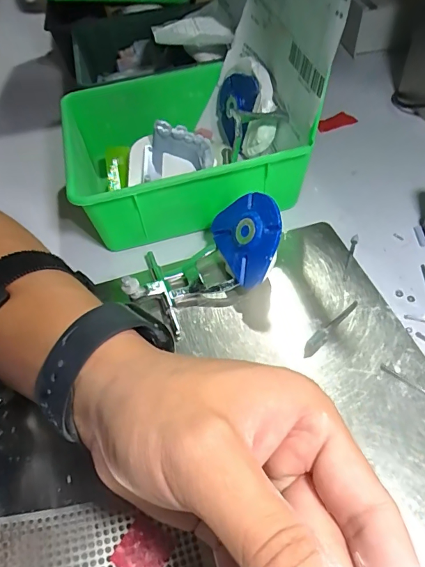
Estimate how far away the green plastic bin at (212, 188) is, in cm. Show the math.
Edges: (64, 166), (321, 112)
Real span ~ 22.0 cm
Apparent span = sqrt((321 - 64)**2 + (166 - 112)**2) = 263 px
Focal length ~ 410 px
Distance from the camera = focal length * real span / apparent span = 410 * 22.0 / 263 = 34.3 cm
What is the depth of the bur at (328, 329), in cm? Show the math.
Edges: (355, 301), (304, 358)
Real span ~ 4.8 cm
Apparent span = sqrt((355 - 304)**2 + (358 - 301)**2) = 76 px
Distance from the camera = focal length * real span / apparent span = 410 * 4.8 / 76 = 25.9 cm
